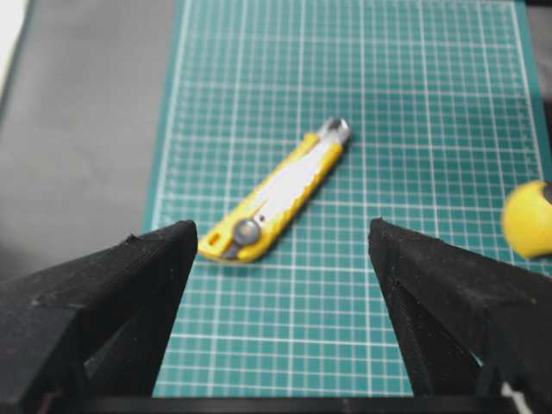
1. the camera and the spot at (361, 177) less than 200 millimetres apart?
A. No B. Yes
A. No
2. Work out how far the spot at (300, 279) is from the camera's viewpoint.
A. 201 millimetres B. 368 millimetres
B. 368 millimetres
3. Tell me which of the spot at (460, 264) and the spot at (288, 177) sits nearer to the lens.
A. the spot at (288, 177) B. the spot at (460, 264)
B. the spot at (460, 264)
